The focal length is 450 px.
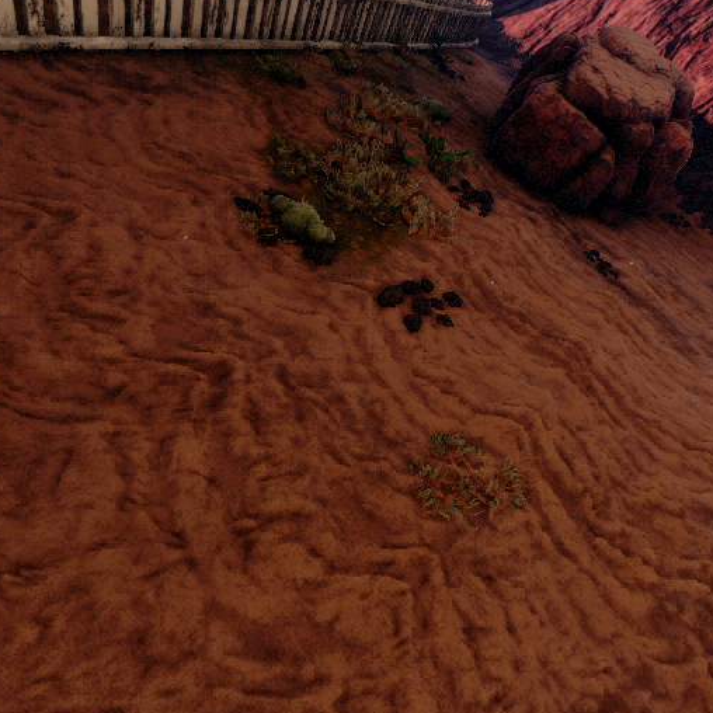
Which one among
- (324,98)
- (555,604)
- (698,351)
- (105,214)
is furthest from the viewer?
(324,98)

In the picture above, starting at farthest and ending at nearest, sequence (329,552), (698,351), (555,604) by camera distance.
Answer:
(698,351)
(555,604)
(329,552)

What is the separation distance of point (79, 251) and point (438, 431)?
7.42 feet

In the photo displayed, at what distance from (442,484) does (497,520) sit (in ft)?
1.12

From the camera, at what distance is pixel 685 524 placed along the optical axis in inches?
111

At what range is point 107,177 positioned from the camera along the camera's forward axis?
10.4 ft

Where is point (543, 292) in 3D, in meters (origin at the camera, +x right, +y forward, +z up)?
(1.89, 4.40, 0.64)

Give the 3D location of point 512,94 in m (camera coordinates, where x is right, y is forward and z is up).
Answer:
(2.60, 7.31, 4.31)

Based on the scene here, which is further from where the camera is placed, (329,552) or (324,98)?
(324,98)

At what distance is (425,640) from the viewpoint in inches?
72.2

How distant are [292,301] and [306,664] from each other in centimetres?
202

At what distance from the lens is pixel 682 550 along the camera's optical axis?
2.66m

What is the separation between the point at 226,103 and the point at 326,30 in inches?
141

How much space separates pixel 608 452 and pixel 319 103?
5004mm

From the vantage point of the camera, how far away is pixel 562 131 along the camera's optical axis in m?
5.84

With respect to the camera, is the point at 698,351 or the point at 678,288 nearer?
the point at 698,351

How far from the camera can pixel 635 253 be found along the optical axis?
625cm

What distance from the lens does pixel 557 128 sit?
19.2ft

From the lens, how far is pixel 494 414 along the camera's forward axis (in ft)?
9.54

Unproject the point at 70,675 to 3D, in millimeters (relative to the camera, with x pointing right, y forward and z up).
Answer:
(-881, 1440, -992)

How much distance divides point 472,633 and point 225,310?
208cm

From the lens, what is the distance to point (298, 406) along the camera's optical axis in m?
2.41

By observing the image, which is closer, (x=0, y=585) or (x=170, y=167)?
(x=0, y=585)
